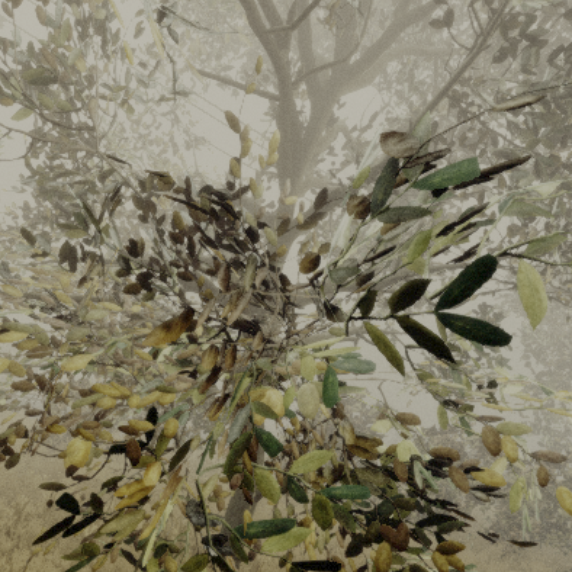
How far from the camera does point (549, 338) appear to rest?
15.8 metres

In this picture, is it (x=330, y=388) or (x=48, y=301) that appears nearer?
(x=330, y=388)

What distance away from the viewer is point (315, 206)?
364cm

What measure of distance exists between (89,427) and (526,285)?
1.79m

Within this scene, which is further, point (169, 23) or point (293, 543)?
point (169, 23)

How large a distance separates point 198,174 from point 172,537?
23.4ft

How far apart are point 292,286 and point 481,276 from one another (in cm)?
75

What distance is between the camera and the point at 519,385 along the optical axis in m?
3.10

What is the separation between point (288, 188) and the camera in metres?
2.91

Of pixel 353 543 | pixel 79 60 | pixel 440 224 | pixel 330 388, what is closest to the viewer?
pixel 330 388

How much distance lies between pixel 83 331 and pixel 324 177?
25.6 feet

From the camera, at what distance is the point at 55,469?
9.05 meters

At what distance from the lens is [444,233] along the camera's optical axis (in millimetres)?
1682

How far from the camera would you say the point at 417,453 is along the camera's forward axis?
2.49 meters

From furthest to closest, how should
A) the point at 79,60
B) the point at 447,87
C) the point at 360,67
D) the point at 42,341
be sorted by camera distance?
1. the point at 360,67
2. the point at 447,87
3. the point at 79,60
4. the point at 42,341

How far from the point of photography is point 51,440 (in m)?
11.4

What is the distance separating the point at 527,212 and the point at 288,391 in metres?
0.91

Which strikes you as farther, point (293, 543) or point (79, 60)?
point (79, 60)

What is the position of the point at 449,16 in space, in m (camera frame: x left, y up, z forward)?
(-1.64, 2.71, 5.11)

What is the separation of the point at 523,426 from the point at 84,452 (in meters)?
2.08

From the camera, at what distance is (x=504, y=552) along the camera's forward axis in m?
10.7

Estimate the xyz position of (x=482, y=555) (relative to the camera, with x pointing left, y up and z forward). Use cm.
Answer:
(-463, -640, 1079)

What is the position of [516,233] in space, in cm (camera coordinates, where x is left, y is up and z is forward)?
(-314, 69, 670)
